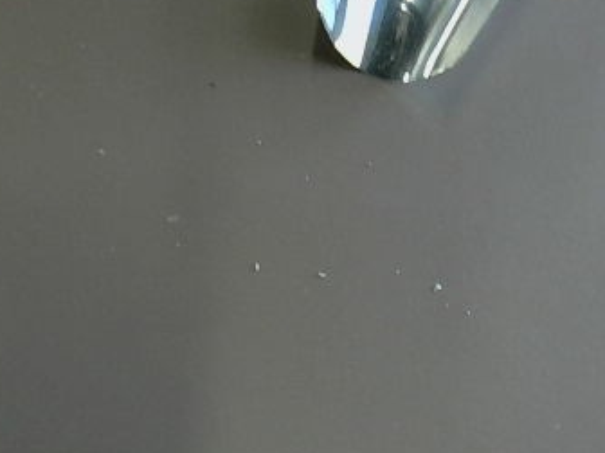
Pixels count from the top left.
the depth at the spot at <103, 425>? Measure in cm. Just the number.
36.5
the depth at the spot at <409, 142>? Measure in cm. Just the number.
37.6
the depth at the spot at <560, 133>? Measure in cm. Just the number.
37.6
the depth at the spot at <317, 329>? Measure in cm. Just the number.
36.9
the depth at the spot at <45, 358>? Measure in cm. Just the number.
36.7
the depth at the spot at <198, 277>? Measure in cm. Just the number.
37.0
